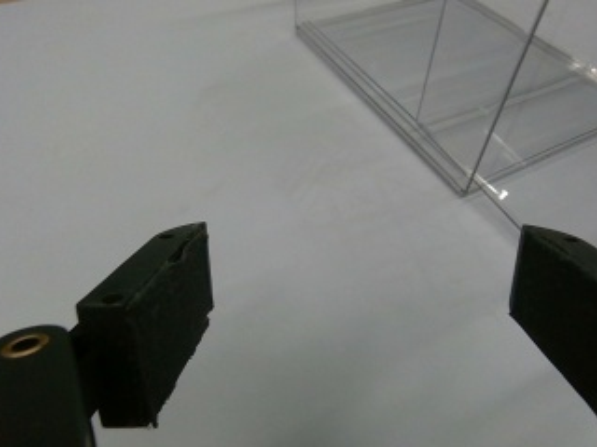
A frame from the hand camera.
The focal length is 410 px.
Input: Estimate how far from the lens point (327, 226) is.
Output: 18.8 cm.
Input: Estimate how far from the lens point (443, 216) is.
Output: 19.0 cm.
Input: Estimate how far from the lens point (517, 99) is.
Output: 24.5 cm.
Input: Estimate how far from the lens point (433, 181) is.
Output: 20.4 cm.
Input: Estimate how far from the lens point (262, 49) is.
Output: 28.6 cm.
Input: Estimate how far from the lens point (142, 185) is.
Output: 20.8 cm.
